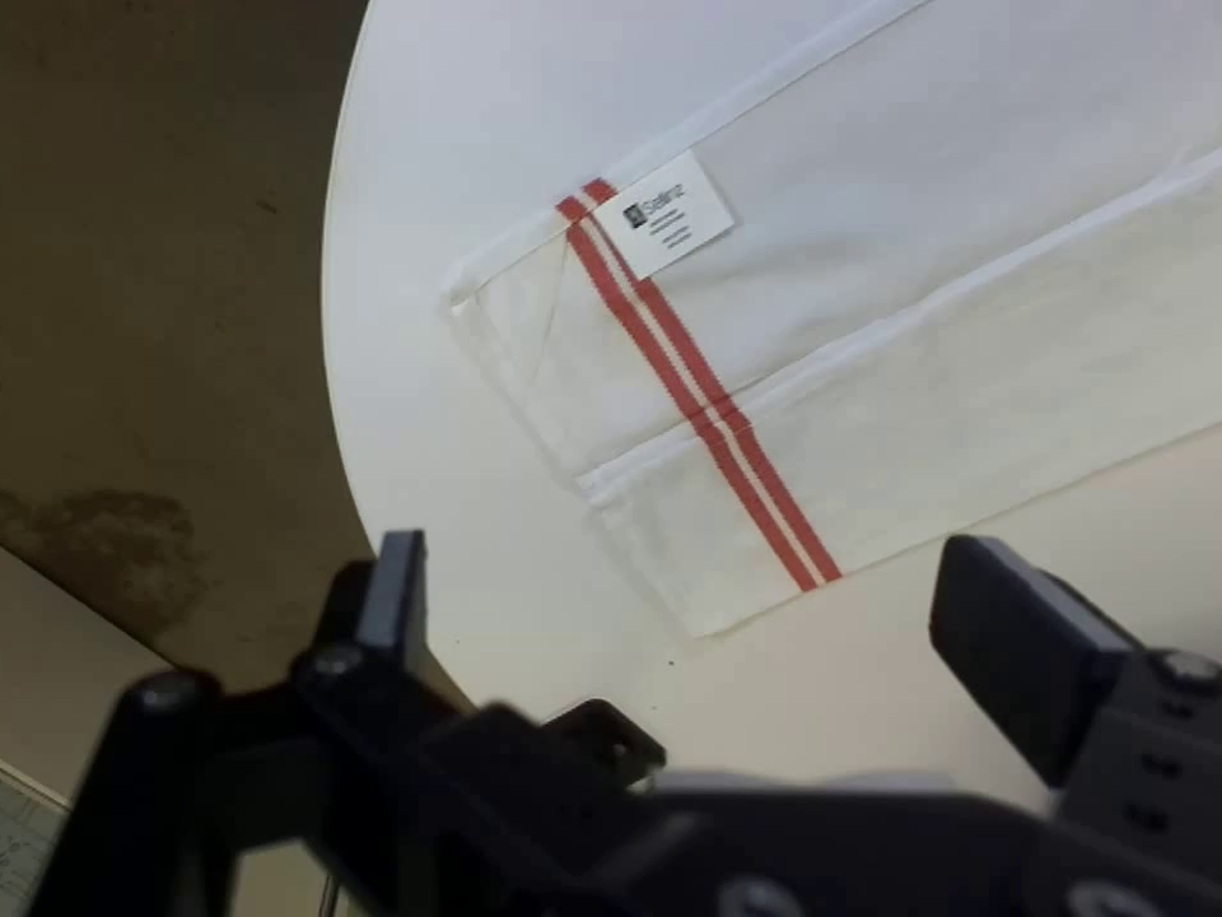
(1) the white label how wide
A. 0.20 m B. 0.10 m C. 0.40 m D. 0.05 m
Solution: D
